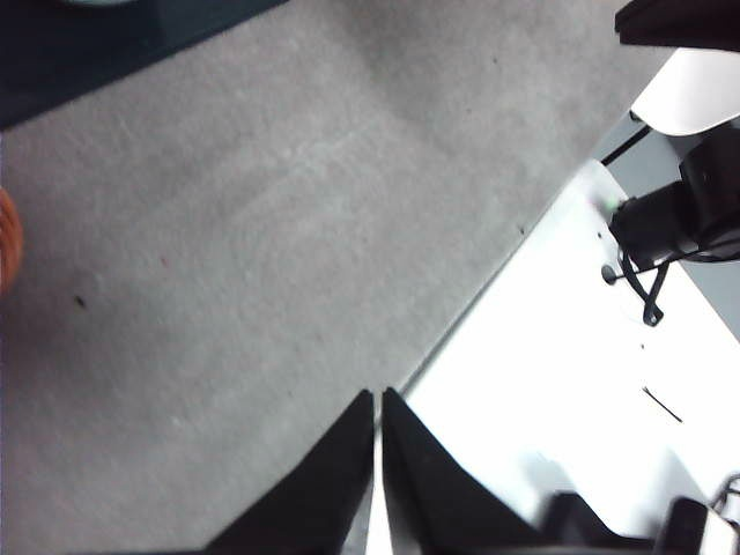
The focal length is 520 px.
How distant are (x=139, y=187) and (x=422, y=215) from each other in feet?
0.620

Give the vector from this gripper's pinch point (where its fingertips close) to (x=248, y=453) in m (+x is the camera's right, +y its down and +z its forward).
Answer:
(-0.069, 0.061, 0.150)

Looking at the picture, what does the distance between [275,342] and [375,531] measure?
120mm

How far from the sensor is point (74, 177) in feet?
0.873

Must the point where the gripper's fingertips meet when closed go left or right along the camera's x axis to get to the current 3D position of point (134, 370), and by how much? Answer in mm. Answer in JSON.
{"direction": "left", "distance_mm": 119}

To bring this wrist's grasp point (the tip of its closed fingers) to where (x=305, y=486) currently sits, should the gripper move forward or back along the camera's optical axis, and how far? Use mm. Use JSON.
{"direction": "back", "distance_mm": 43}

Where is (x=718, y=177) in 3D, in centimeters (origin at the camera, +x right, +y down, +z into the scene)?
(26.1, -7.8, 40.5)

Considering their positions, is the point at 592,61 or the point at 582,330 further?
the point at 592,61

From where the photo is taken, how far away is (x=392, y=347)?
33.7 cm

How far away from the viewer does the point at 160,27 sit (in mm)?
313

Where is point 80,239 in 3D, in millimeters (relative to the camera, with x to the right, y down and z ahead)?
(-147, -19, 259)

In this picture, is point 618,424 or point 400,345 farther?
point 618,424

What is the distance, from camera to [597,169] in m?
0.520

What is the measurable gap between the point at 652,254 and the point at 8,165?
1.546 ft

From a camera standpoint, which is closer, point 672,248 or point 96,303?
point 96,303

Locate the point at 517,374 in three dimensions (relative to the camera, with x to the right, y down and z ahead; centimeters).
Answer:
(10.2, 7.1, 38.7)

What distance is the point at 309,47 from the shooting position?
0.370 meters

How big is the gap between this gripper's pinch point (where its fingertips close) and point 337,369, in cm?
19.3

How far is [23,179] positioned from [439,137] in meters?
0.280

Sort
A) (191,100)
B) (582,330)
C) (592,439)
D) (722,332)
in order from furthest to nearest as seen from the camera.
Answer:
(722,332)
(582,330)
(592,439)
(191,100)

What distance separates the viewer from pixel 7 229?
193 mm

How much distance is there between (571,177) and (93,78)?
0.392 metres

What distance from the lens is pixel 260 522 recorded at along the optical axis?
7.2cm

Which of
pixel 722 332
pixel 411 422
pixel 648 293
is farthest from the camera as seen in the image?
pixel 722 332

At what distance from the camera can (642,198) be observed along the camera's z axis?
485mm

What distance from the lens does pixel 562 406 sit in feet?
1.315

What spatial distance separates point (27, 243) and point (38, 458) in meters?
0.098
